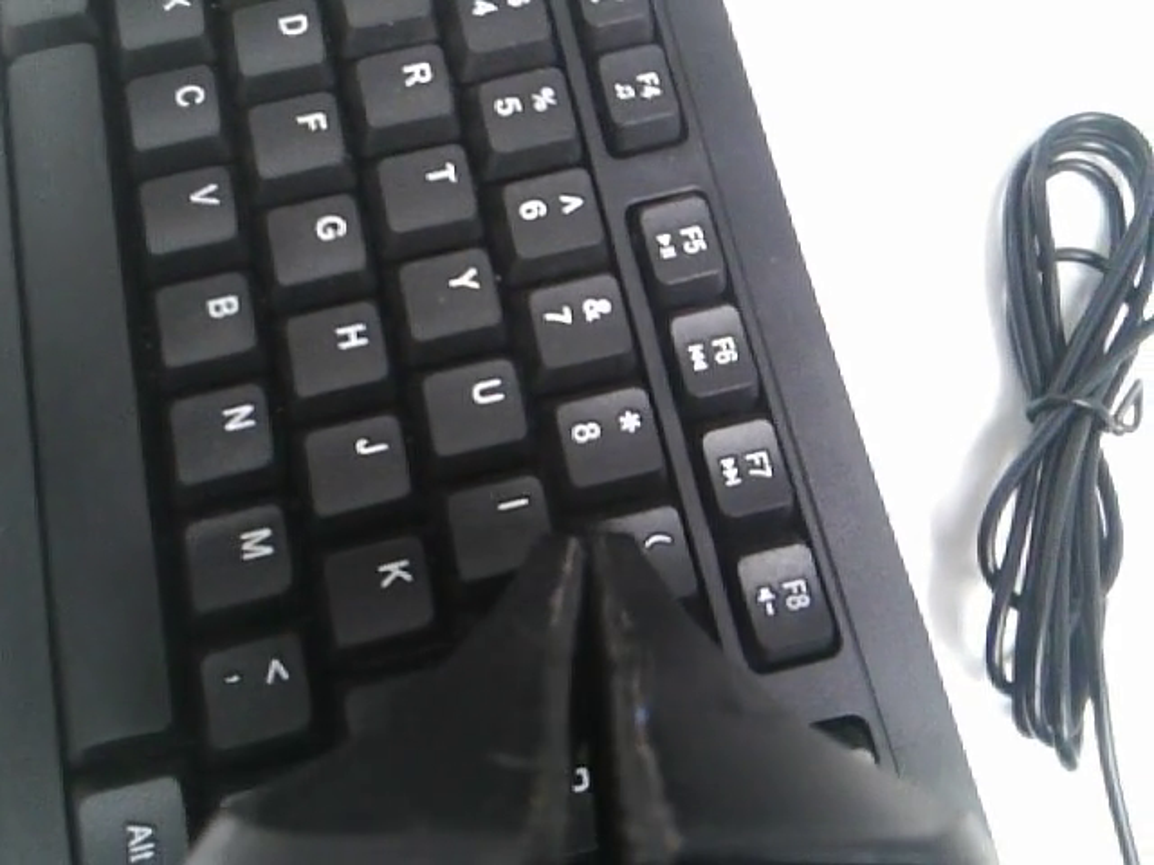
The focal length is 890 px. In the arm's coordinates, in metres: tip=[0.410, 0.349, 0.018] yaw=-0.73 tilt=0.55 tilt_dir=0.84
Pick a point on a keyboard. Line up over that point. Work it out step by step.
Keyboard: pixel (390, 289)
Spot straight below the gripper: (585, 641)
Gap right in the picture ~ -0.032 m
Gap up in the picture ~ 0.054 m
Picture right, in the arm's axes = (cos(yaw), sin(yaw)) = (cos(-0.73), sin(-0.73)) = (0.745, -0.667)
Picture up, in the arm's axes = (-sin(yaw), cos(yaw)) = (0.667, 0.745)
Move = gap right * picture right + gap up * picture up = -0.032 * (0.745, -0.667) + 0.054 * (0.667, 0.745) = (0.012, 0.062) m
Target = tip + move = (0.410, 0.349) + (0.012, 0.062) = (0.422, 0.411) m
Length of the move = sqrt(0.012**2 + 0.062**2) = 0.063 m
Already lined up (within 0.02 m)? 0.063 >= 0.02, so no
